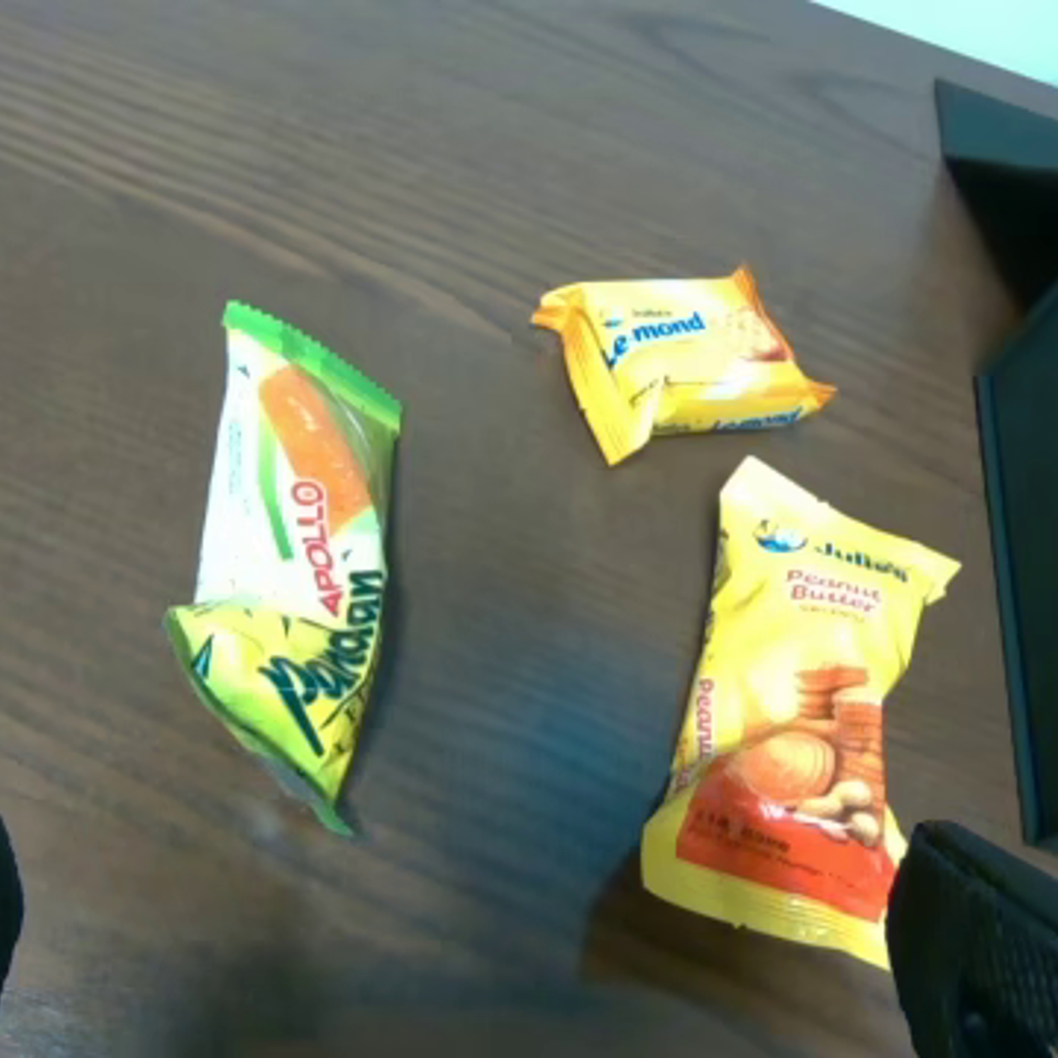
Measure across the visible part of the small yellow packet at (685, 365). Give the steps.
Real size ≈ 4.9 cm
Edges: (664, 281), (701, 429)
Apparent size = √((701 - 664)² + (429 - 281)²) = 153 px
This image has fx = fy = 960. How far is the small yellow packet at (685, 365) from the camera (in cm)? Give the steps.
Depth = focal length × real size / apparent size = 960 × 4.9 / 153 = 30.7 cm
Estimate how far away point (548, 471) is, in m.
0.28
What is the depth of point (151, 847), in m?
0.20
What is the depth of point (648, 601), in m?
0.26
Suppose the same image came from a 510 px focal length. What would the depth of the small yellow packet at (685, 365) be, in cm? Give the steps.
Depth = focal length × real size / apparent size = 510 × 4.9 / 153 = 16.3 cm
